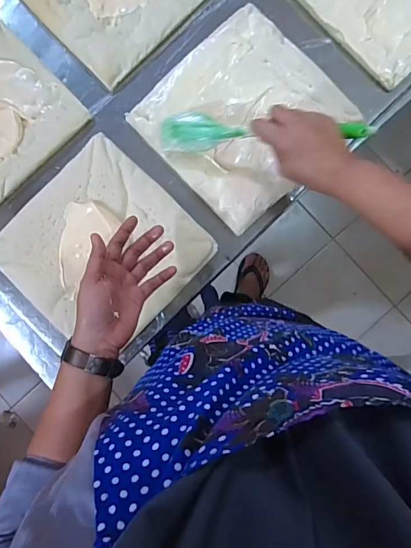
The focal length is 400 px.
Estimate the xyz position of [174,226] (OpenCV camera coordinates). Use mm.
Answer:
(-48, -74, 593)

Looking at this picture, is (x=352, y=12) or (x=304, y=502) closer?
(x=304, y=502)

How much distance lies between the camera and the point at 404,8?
58.9 cm

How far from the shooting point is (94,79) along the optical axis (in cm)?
59.2

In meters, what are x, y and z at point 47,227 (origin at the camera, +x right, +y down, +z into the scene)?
(-0.236, -0.072, 0.574)

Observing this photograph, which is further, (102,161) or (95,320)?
(102,161)

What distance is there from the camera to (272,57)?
0.58 metres

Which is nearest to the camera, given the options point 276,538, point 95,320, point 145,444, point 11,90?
point 276,538

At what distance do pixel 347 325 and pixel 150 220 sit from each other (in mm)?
1053

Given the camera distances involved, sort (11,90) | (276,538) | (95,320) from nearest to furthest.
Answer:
(276,538) → (95,320) → (11,90)

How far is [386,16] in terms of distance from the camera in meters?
0.58

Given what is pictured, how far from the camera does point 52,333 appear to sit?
1.945ft

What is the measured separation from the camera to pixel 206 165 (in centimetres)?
58.8

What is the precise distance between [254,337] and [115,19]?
51.2 cm

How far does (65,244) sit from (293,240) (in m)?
1.00

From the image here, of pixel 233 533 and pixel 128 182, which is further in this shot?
pixel 128 182

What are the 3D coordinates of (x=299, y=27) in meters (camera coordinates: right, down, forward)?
(0.145, -0.387, 0.610)

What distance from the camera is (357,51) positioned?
0.59 m

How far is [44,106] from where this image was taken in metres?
0.57

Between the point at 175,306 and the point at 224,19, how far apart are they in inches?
17.74

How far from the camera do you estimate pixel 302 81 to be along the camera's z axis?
582 mm

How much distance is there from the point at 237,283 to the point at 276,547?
4.025 ft

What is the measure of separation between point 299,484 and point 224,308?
0.38m
